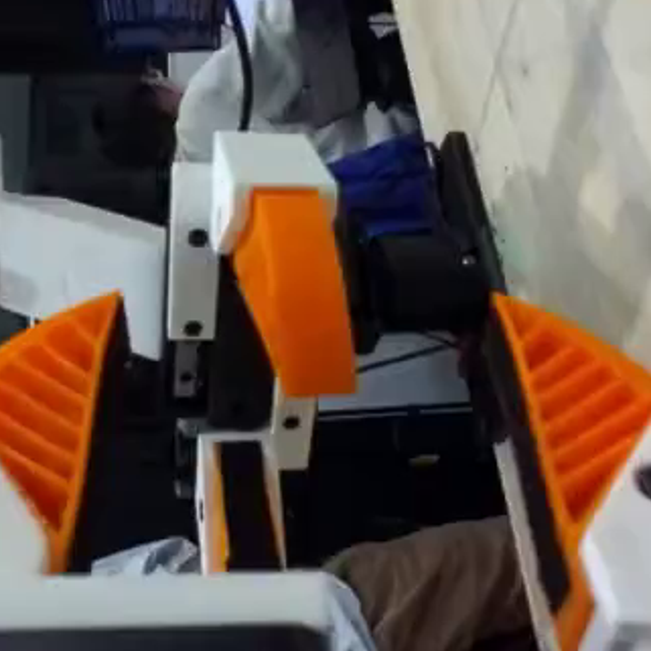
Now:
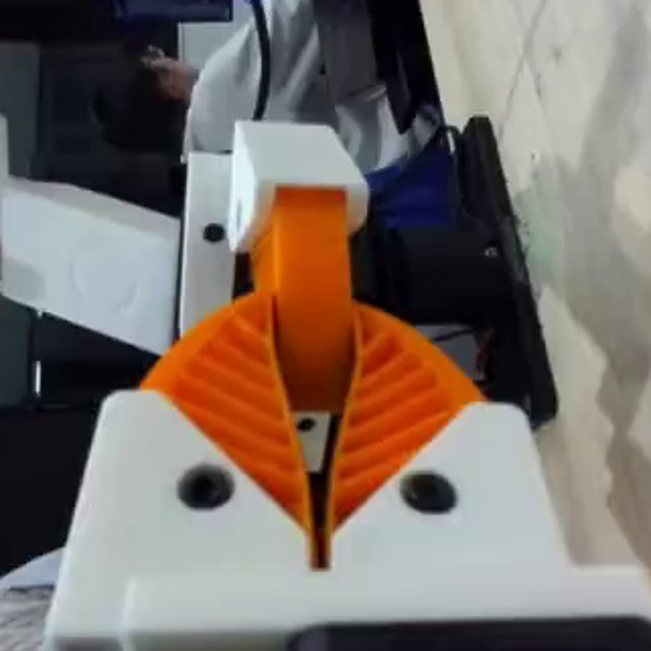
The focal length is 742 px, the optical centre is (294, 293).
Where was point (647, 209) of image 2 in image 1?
[611, 213]
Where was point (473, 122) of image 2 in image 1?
[450, 138]
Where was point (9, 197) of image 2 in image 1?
[3, 211]
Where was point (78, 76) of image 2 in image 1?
[69, 105]
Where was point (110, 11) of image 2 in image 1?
[100, 42]
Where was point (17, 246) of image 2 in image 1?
[12, 257]
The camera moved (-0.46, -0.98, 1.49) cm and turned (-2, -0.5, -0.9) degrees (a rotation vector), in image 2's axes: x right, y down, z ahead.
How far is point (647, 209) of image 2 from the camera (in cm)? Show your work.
Same point in image 1: (611, 213)
Lens distortion: small
Corrected for the turn = (611, 213) rotated by (2, 0.5, 0.9) degrees = (621, 191)
Disparity in x = 621 − 647 = -26 px
Pixels from centre = 621 − 294 = 327 px
Depth = (focal length × move right − pixels from centre × move ahead) ÷ disparity = (742 × (-0.46) − 327 × 1.49) ÷ (-26) = (-341.32 − 487.23) ÷ (-26) = -828.55 ÷ (-26) = 31.9 cm
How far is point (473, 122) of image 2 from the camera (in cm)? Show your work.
Same point in image 1: (450, 138)
Lens distortion: small
Corrected for the turn = (450, 138) rotated by (2, 0.5, 0.9) degrees = (461, 113)
Disparity in x = 461 − 473 = -12 px
Pixels from centre = 461 − 294 = 167 px
Depth = (focal length × move right − pixels from centre × move ahead) ÷ disparity = (742 × (-0.46) − 167 × 1.49) ÷ (-12) = (-341.32 − 248.83) ÷ (-12) = -590.15 ÷ (-12) = 49.2 cm
